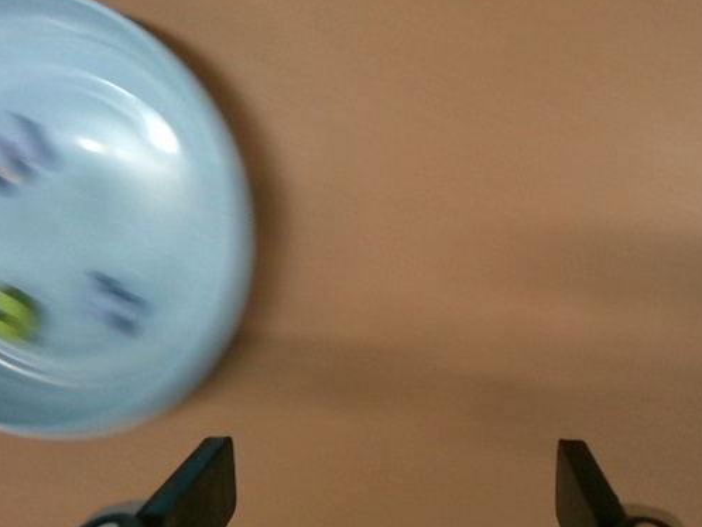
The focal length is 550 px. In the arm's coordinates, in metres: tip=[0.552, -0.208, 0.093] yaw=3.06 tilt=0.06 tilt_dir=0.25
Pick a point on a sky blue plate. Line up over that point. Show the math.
Sky blue plate: pixel (130, 231)
Going straight down, the gripper lands at: (419, 369)
Gap right in the picture ≈ -0.136 m
Gap up in the picture ≈ 0.069 m
Picture right, in the arm's axes = (cos(yaw), sin(yaw)) = (cos(3.06), sin(3.06)) = (-0.997, 0.082)
Picture up, in the arm's axes = (-sin(yaw), cos(yaw)) = (-0.082, -0.997)
Move = gap right × picture right + gap up × picture up = -0.136 × (-0.997, 0.082) + 0.069 × (-0.082, -0.997) = (0.130, -0.080) m
Goal = tip + move = (0.552, -0.208) + (0.130, -0.080) = (0.682, -0.288) m
Distance to move = √(0.130² + (-0.080)²) = 0.153 m
Lined up already (within 0.02 m)? 0.153 ≥ 0.02, so no
